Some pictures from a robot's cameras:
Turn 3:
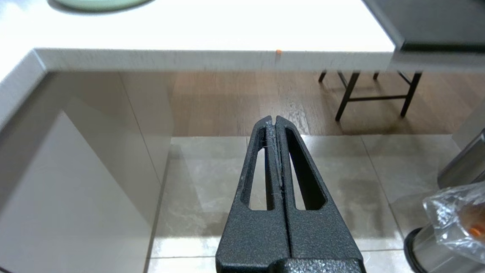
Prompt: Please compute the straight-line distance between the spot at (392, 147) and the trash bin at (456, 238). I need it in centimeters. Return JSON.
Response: {"value_cm": 71.4}

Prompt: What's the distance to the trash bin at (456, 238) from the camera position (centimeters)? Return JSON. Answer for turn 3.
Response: {"value_cm": 76.2}

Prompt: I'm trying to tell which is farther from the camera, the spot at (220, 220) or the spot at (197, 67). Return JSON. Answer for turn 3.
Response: {"value": "spot at (220, 220)"}

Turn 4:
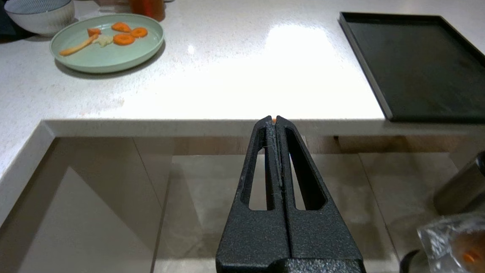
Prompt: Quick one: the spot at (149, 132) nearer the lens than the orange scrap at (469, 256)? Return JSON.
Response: {"value": true}

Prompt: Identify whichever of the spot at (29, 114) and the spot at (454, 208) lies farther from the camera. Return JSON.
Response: {"value": "spot at (454, 208)"}

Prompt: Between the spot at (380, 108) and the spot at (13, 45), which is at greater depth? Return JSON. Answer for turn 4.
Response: {"value": "spot at (13, 45)"}

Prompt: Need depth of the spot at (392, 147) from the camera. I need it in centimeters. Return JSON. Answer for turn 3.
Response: {"value_cm": 141.4}

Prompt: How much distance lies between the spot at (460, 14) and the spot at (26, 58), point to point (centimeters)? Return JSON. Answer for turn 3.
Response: {"value_cm": 68.3}

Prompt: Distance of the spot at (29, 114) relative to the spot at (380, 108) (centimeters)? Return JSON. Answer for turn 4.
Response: {"value_cm": 53.2}

